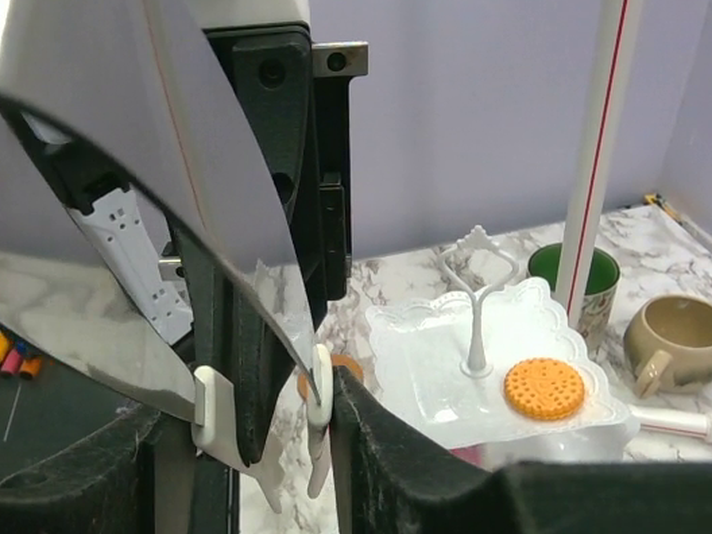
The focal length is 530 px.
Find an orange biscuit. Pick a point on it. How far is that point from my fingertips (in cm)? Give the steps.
Where the fingertips would meet: pixel (270, 374), depth ≈ 14.9 cm
Orange biscuit: pixel (544, 389), depth ≈ 34.5 cm
Ahead = object depth - fingertip depth = 34.5 - 14.9 = 19.6 cm
Right of the fingertips ≈ 17.2 cm
Down from the fingertips ≈ 3.6 cm
Straight-line distance = √(ahead² + right² + down²) = √(19.6² + 17.2² + 3.6²) = 26.3 cm
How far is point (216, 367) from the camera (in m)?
0.15
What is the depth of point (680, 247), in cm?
78.3
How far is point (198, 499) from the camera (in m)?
0.64
